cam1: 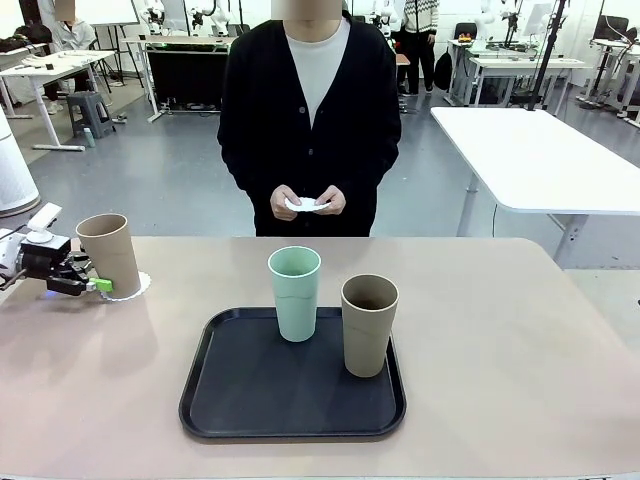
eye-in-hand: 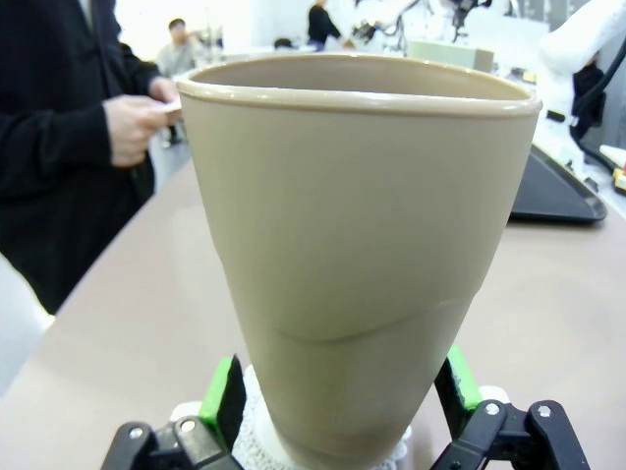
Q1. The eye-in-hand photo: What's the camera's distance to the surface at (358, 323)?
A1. 67 mm.

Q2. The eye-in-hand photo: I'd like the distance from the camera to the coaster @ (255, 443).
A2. 150 mm.

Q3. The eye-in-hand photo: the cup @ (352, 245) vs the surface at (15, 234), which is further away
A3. The surface at (15, 234).

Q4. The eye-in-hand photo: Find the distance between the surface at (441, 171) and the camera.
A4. 49 mm.

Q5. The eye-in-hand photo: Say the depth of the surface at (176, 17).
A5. 2855 mm.

